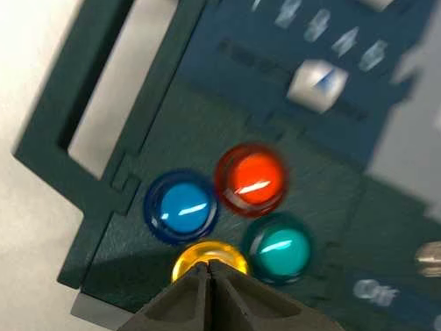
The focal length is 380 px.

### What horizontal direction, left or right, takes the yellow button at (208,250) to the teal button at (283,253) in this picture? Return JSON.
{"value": "right"}

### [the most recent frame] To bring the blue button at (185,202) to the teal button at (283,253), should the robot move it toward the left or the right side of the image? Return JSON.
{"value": "right"}

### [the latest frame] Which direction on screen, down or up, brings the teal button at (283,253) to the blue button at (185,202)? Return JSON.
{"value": "up"}

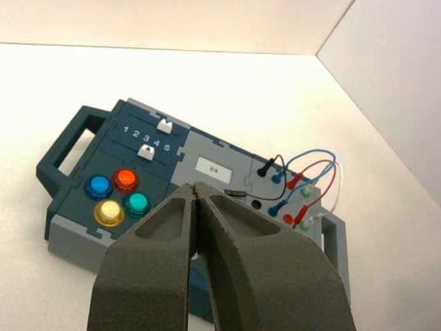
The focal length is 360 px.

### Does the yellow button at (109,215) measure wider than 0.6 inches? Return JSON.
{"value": true}

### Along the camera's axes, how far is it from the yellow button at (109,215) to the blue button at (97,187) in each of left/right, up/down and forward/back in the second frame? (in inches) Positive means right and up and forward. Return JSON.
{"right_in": -0.6, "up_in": 1.1, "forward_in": 0.7}

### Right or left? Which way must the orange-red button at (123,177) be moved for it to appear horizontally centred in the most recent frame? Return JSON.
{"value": "right"}

